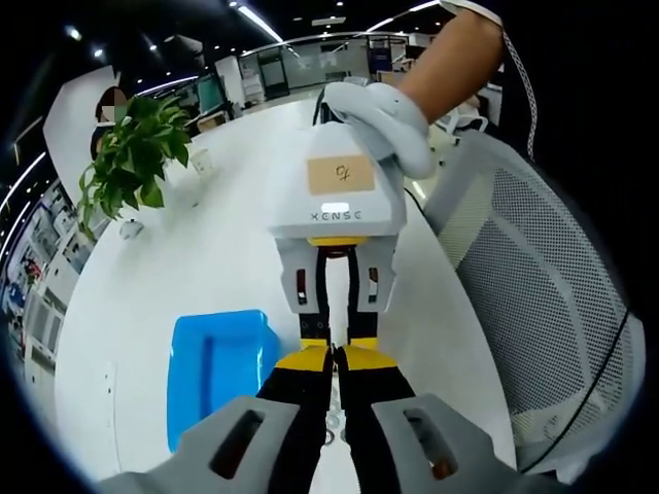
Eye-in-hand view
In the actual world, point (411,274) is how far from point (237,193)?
about 410mm
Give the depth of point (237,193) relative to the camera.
about 460mm
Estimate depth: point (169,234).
about 409mm
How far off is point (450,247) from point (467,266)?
about 46mm
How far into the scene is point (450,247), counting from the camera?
about 337mm
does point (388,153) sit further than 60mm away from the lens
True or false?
true
